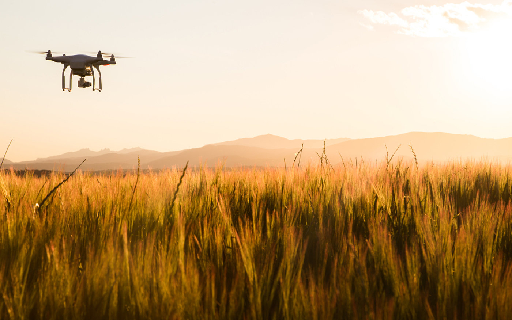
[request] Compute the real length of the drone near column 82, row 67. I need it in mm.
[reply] close to 369 millimetres
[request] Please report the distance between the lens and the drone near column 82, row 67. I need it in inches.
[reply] 75.5 inches or so.
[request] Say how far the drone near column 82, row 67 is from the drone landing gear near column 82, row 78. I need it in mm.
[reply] 52 millimetres or so.
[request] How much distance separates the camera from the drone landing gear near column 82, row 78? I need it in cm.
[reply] Approximately 194.1 centimetres.
